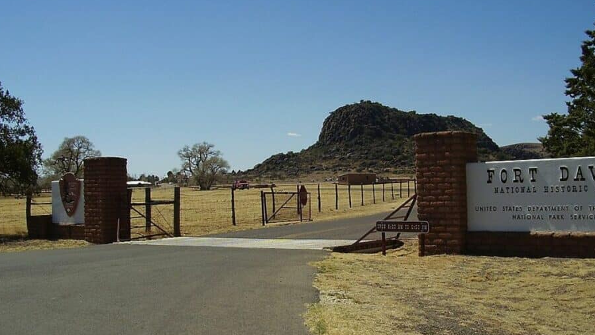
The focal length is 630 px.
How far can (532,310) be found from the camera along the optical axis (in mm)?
8636

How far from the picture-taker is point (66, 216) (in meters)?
21.5

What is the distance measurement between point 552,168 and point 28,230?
1759cm

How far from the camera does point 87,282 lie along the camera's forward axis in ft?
34.7

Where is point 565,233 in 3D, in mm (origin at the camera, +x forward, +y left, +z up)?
(12281, -5282, -1293)

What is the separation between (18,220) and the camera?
3236cm

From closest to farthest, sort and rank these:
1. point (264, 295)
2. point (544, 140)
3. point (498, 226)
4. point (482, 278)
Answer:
1. point (264, 295)
2. point (482, 278)
3. point (498, 226)
4. point (544, 140)

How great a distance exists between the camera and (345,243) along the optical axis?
1656 centimetres

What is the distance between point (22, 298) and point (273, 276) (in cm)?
396

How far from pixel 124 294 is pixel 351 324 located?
12.5ft

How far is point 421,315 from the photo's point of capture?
802 cm

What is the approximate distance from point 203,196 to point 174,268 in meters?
50.8

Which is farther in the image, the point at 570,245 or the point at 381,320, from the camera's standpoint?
the point at 570,245

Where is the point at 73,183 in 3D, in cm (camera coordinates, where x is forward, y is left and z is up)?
(2151, 760, -54)

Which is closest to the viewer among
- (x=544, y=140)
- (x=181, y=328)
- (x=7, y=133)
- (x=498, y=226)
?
(x=181, y=328)

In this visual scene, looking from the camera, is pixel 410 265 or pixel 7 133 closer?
pixel 410 265

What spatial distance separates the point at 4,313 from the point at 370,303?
4802 millimetres

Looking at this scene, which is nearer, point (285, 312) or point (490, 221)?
point (285, 312)

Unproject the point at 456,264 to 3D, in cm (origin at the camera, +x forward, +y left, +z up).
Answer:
(1223, -312, -189)

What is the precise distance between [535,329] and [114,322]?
5.06 meters

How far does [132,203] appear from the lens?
20735 millimetres

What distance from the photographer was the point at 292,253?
1458cm

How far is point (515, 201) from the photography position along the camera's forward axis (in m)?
13.0
